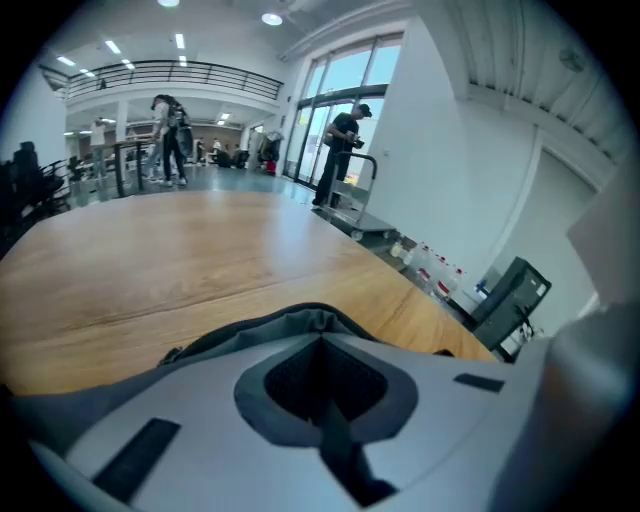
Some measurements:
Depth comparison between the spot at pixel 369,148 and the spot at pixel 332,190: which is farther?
the spot at pixel 369,148

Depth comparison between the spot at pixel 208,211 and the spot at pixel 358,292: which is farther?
the spot at pixel 208,211

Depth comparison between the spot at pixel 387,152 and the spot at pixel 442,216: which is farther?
the spot at pixel 387,152

